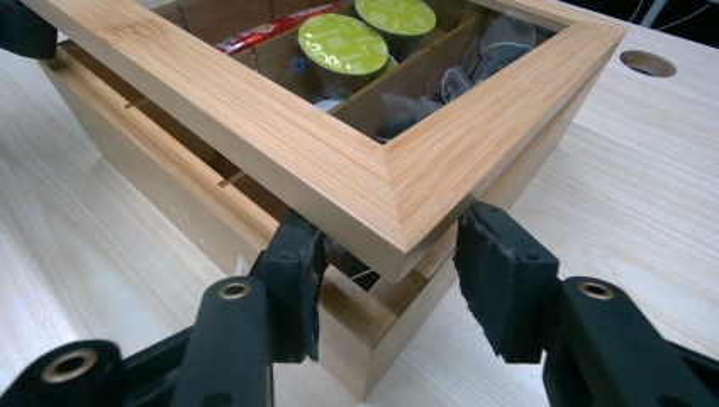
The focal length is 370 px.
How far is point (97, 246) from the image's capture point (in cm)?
20.2

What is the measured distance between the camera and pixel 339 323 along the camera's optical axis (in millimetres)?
92

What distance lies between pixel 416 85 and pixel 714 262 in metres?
0.201

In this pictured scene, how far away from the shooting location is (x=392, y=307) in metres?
0.093

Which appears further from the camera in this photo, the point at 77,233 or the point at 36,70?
the point at 36,70

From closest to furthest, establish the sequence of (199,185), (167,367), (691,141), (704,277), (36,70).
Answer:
(167,367)
(199,185)
(704,277)
(691,141)
(36,70)

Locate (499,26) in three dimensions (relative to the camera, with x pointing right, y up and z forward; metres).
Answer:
(0.085, 0.107, 0.220)

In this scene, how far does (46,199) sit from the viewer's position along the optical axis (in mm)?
222

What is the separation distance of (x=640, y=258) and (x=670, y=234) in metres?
0.033

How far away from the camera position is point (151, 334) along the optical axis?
0.569ft

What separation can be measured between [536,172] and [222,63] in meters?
0.206

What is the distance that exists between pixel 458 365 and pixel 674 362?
130mm

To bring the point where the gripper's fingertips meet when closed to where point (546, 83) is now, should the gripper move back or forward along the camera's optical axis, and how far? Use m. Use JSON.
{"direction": "forward", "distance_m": 0.031}

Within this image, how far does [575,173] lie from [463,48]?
11.6 centimetres

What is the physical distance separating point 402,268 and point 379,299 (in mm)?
22

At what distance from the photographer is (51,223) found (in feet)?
0.692

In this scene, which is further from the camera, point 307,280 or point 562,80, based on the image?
point 562,80

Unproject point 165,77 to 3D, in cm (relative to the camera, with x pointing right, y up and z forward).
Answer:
(-5.4, 3.6, 10.3)

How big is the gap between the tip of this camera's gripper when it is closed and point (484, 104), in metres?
0.052

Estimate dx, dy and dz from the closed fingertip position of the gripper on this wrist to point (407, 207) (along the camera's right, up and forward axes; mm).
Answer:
(2, 8, -33)

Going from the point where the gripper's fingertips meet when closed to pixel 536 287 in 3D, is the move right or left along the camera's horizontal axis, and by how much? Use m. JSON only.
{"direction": "right", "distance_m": 0.025}

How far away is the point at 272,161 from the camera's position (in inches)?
3.36

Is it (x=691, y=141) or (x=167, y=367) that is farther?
(x=691, y=141)

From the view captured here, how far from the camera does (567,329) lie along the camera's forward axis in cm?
6.3

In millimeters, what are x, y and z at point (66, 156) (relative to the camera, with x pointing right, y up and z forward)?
(-196, 32, 245)

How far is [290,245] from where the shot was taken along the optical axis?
0.075 m

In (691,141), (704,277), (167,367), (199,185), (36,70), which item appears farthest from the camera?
(36,70)
